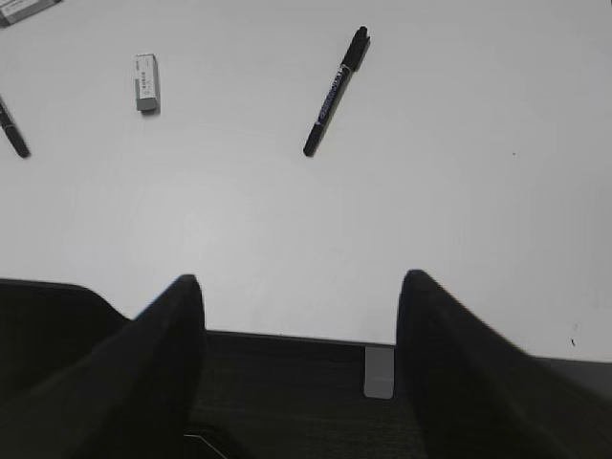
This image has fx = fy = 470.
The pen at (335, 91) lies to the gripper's right.
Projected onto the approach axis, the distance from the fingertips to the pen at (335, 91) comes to 0.291 m.
